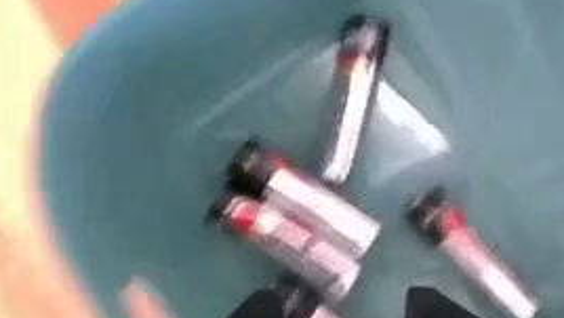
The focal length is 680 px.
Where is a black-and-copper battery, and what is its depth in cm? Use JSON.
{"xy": [262, 224], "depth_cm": 20.7}
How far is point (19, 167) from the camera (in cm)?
22.2
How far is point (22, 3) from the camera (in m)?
0.22
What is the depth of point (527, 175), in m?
0.21
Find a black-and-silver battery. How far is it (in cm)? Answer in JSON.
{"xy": [436, 217], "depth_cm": 20.8}
